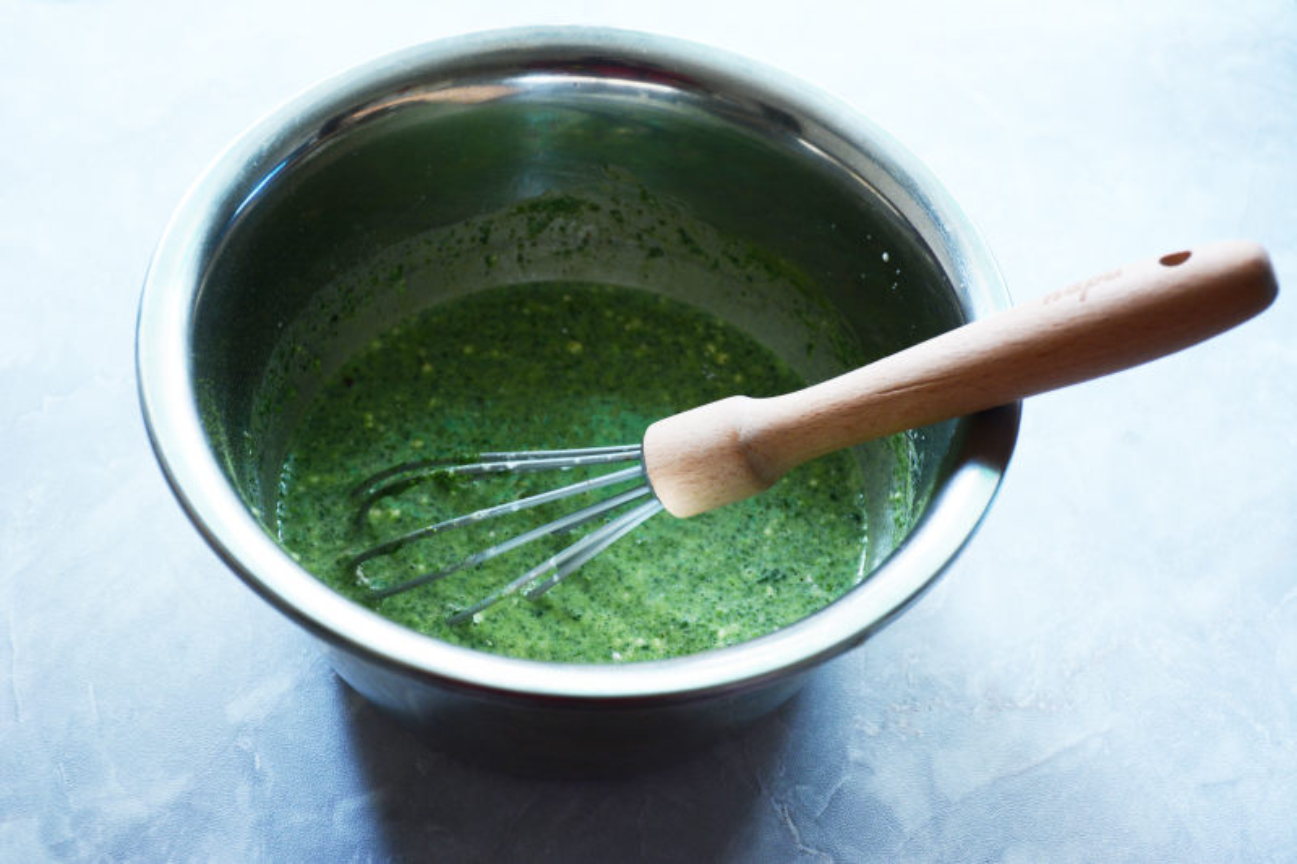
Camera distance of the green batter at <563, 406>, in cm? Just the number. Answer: 51.0
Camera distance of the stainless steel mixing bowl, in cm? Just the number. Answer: 50.4
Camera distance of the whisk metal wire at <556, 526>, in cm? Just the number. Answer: 44.6
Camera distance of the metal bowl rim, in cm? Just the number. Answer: 37.3
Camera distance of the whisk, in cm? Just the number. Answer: 41.1
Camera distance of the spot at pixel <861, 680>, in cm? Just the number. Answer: 48.7
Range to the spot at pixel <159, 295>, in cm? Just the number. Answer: 41.0
